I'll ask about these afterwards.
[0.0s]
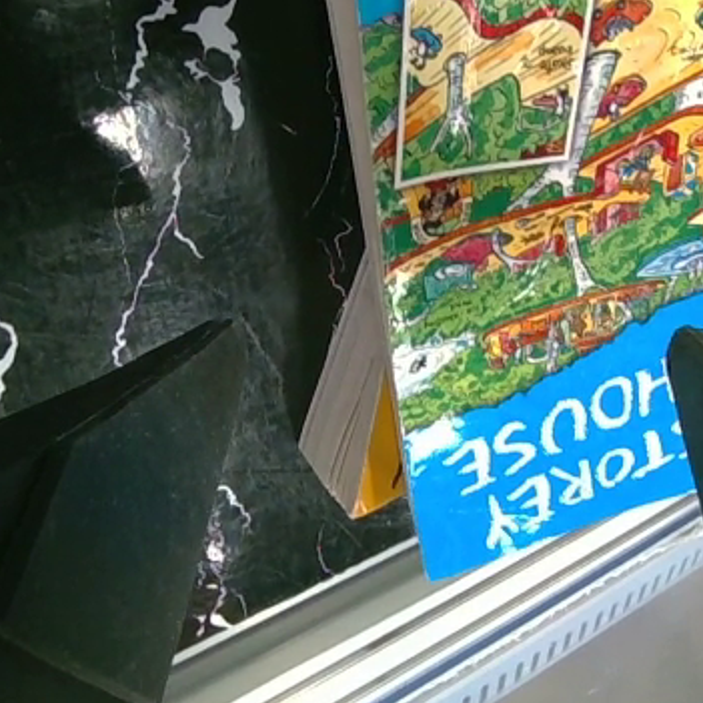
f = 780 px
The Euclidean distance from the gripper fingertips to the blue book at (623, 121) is 56 mm.
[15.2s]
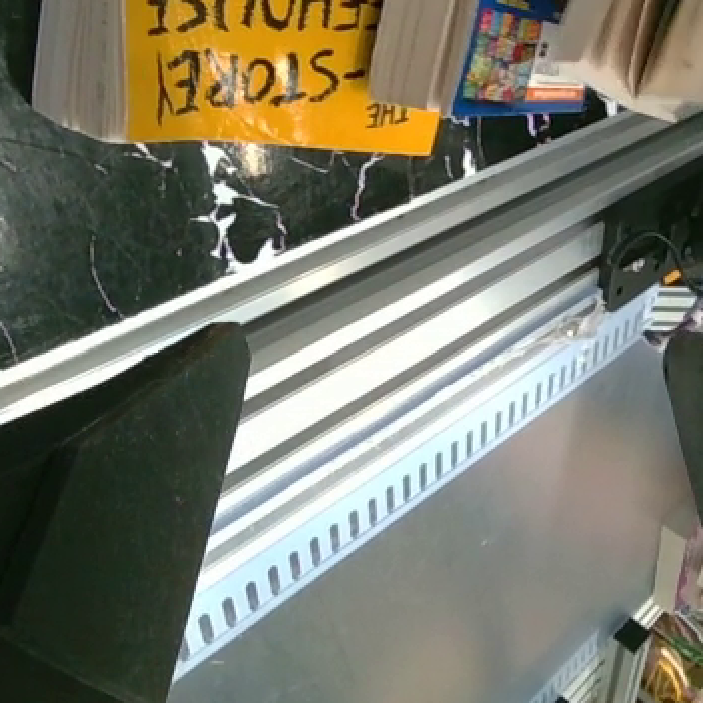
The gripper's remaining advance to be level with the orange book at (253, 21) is 101 mm.
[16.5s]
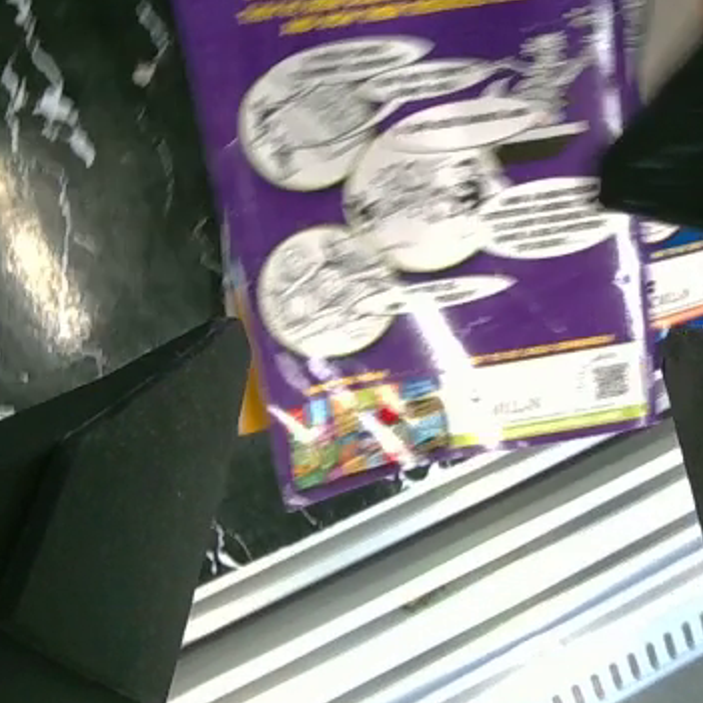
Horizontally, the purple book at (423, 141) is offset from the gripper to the left.
